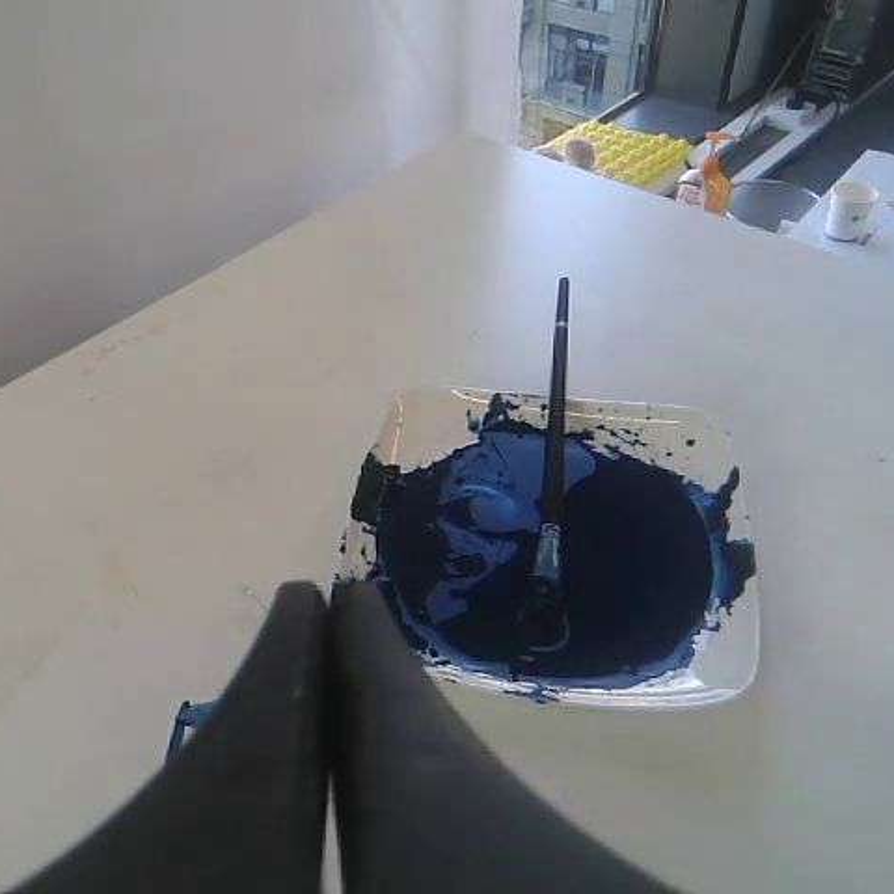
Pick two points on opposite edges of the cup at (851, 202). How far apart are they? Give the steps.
Real size ≈ 10.9 cm
Edge pixels: (845, 242), (855, 181)
Size in the image = √((855 - 845)² + (242 - 181)²) = 62 px
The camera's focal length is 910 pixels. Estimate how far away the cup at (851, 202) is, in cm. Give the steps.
Depth = focal length × real size / size in the image = 910 × 10.9 / 62 = 160.0 cm
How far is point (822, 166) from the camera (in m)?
2.089
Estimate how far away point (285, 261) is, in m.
0.868
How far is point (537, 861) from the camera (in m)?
0.062
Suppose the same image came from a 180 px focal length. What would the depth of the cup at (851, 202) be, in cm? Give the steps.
Depth = focal length × real size / size in the image = 180 × 10.9 / 62 = 31.6 cm
